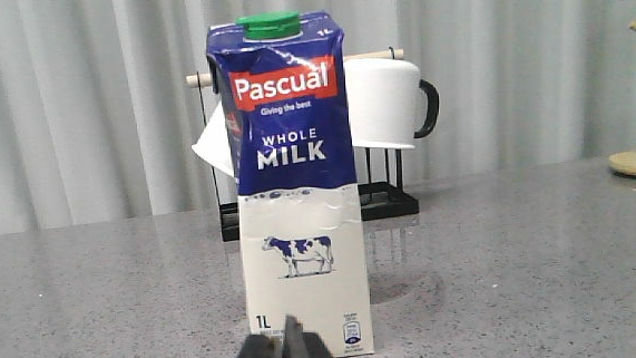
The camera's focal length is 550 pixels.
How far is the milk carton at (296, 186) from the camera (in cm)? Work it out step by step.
Real size ≈ 6.5 cm
Edges: (237, 193), (355, 181)
Apparent size = sqrt((355 - 237)^2 + (193 - 181)^2) = 119 px
Distance from the camera = focal length * real size / apparent size = 550 * 6.5 / 119 = 30.0 cm
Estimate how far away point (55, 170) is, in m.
0.762
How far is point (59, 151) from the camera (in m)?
0.748
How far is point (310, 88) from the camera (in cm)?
28.4
